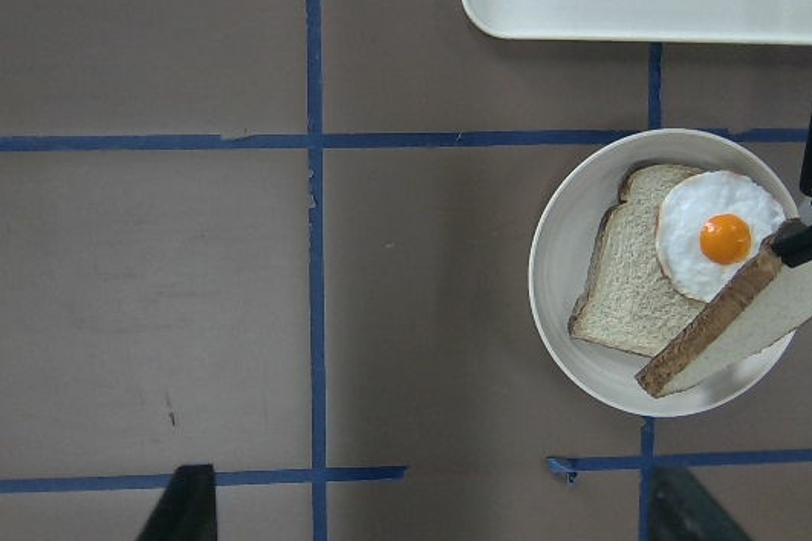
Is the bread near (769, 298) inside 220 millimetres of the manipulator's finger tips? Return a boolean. False
